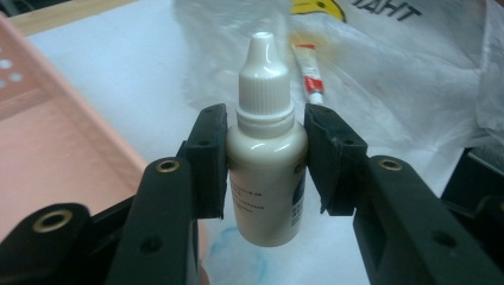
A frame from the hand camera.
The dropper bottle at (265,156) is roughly 3.1 cm across.
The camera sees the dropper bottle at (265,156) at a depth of 9.5 cm.
